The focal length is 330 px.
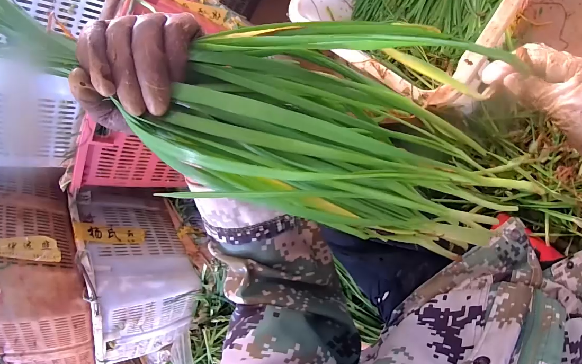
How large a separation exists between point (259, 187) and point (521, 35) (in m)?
0.494

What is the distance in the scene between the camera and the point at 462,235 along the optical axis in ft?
0.853

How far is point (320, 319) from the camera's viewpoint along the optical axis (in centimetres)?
31.9

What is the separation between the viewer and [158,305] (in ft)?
2.508

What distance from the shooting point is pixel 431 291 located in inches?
15.40

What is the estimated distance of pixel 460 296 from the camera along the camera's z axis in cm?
29.5

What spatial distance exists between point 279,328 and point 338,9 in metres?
0.727

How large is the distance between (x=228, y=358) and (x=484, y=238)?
0.262 metres

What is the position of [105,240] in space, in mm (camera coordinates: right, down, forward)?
(-487, 162, 737)

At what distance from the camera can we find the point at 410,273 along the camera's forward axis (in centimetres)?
41.3

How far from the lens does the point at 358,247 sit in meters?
0.427

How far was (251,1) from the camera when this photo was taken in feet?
4.428

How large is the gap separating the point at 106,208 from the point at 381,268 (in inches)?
31.25

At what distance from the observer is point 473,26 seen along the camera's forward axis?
1.744 ft

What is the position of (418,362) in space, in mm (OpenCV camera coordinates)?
(93, 153, 225)

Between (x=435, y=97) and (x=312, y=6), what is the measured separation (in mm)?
425

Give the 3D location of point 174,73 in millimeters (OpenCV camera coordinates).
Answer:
(-71, -60, 176)
